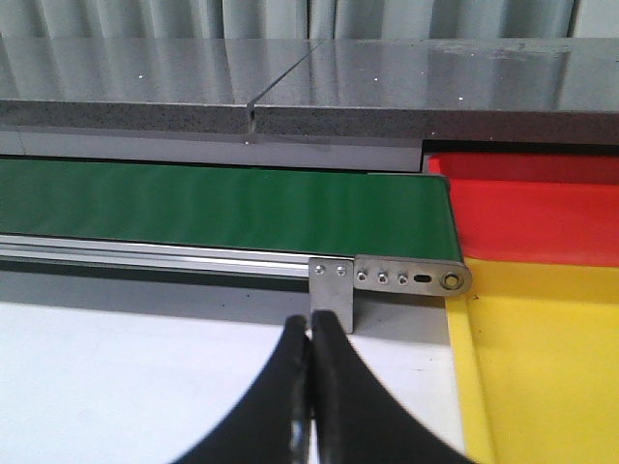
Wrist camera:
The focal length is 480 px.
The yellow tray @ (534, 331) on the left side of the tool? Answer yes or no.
No
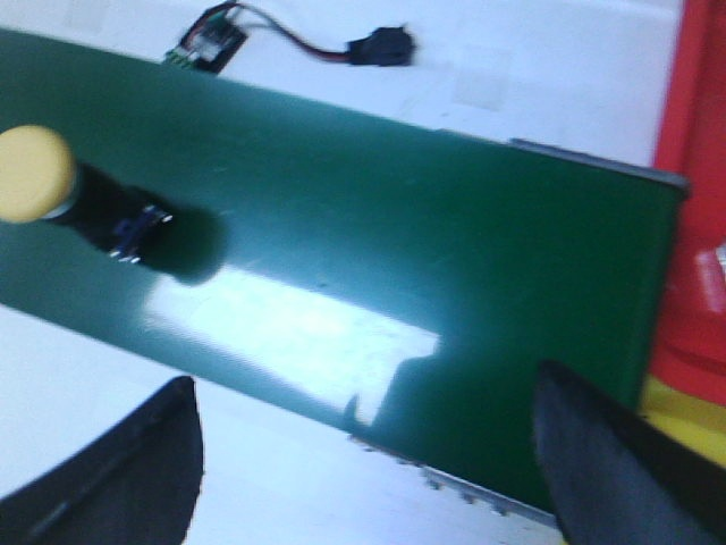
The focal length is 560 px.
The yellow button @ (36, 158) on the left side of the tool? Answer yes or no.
Yes
